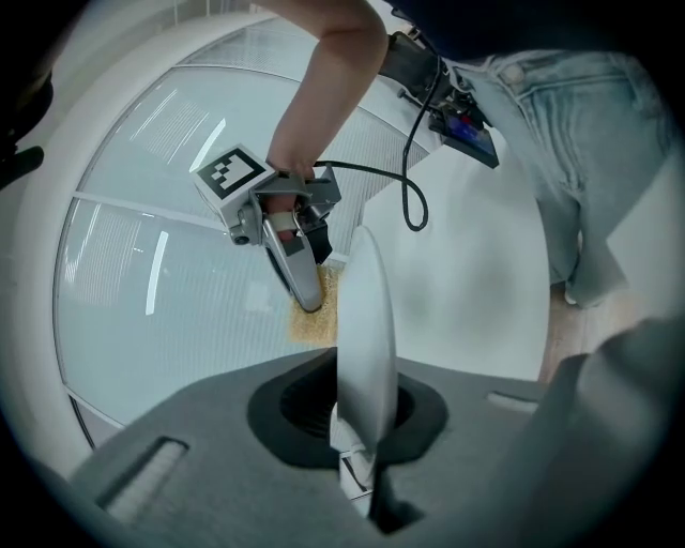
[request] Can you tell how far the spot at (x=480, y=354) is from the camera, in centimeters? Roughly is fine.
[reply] Close to 20 cm.
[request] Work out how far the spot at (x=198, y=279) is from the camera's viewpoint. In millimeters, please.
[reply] It's about 488 mm away.
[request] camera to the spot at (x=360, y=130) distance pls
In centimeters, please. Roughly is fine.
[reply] Looks like 81 cm.
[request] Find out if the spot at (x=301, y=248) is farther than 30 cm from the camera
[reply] No.
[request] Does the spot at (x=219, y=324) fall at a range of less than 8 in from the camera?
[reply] No.
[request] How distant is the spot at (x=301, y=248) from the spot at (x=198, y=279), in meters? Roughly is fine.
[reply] Just about 0.60 m.
